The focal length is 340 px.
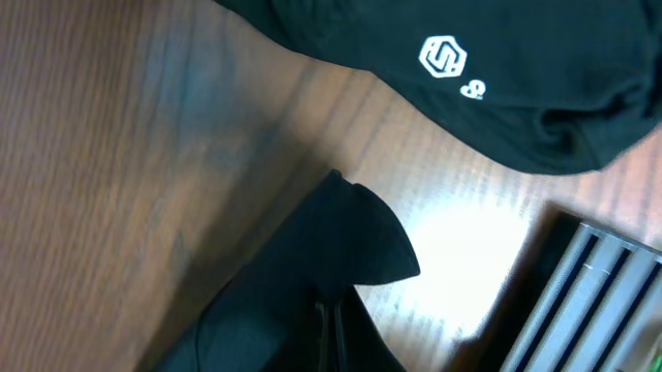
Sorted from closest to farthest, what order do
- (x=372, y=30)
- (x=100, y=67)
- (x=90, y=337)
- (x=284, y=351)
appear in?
(x=284, y=351) < (x=372, y=30) < (x=100, y=67) < (x=90, y=337)

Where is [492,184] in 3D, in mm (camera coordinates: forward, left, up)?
(197, -97, 0)

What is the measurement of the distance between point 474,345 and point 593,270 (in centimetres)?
8.2

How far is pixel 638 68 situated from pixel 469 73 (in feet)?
0.27

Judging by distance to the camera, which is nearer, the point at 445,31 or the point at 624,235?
the point at 445,31

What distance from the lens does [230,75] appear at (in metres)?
0.19

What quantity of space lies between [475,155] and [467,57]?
0.06m

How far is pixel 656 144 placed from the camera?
0.627 feet

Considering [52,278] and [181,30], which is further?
[52,278]

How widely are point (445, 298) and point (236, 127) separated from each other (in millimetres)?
164

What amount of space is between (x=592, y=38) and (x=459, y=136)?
7.9 cm

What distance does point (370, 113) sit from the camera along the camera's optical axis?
0.629 feet

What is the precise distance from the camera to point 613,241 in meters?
0.18

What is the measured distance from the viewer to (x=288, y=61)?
0.19 metres

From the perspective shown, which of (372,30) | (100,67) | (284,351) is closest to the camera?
(284,351)

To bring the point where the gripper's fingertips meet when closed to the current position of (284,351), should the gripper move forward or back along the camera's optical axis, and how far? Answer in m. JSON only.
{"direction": "back", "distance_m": 0.036}

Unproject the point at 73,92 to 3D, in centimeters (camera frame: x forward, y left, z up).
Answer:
(19.2, 14.6, 5.3)

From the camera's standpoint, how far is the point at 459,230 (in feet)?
0.66

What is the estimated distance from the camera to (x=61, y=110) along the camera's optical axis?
19.3cm

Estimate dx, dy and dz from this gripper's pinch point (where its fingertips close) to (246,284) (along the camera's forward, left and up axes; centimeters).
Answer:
(7.3, 4.0, -1.5)

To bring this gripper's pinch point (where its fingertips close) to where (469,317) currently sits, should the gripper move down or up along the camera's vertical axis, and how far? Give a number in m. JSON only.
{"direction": "down", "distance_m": 0.049}

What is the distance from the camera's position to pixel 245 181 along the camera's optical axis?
7.81 inches

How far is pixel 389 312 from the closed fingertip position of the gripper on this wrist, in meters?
0.13

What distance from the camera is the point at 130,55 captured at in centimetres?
18.8

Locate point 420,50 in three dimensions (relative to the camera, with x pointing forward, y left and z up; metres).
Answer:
(0.173, -0.048, 0.070)

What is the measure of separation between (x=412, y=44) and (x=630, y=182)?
0.15 m

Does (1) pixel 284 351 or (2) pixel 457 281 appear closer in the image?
(1) pixel 284 351
